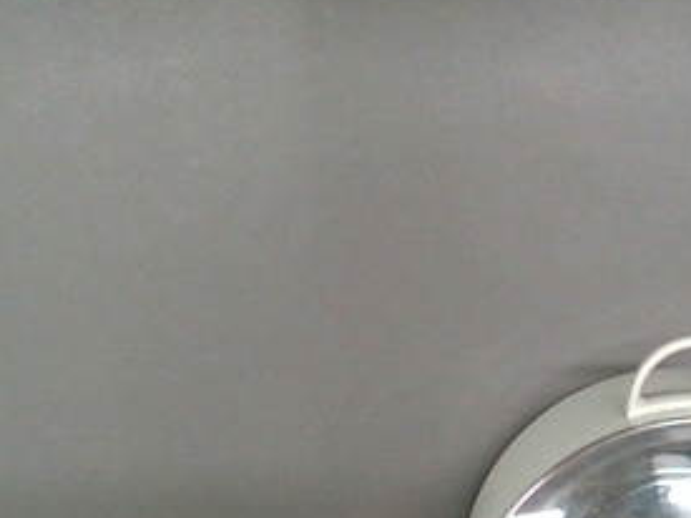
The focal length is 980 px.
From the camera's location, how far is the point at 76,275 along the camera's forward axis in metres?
0.62

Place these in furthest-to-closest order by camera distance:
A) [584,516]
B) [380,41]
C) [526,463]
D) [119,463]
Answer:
[119,463], [380,41], [584,516], [526,463]

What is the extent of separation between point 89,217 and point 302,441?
0.611ft

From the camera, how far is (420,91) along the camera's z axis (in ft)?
1.90

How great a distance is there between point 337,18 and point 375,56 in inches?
1.20

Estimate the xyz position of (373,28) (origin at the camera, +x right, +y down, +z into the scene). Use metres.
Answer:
(0.018, -0.133, 0.582)

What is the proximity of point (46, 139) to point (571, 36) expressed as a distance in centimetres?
31.7

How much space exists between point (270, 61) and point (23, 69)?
0.15 m

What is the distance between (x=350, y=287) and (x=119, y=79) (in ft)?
0.60

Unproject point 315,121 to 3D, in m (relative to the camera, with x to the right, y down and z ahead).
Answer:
(-0.016, -0.080, 0.591)

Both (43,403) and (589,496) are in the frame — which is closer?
(589,496)

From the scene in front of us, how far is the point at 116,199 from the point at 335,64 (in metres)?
0.15

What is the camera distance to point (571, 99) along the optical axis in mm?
564

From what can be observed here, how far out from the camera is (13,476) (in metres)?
0.64

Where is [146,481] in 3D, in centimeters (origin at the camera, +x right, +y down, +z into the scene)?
(-12.2, 14.0, 62.1)

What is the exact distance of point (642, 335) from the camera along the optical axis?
564mm

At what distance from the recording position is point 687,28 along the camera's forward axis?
55.1 centimetres

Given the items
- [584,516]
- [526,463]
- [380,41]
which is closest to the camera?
[526,463]

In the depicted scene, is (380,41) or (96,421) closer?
(380,41)

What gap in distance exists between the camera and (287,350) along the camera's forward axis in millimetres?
601

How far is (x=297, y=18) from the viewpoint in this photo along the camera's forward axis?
59.0 cm

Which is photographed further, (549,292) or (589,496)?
(549,292)

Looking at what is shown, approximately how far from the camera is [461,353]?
584 millimetres
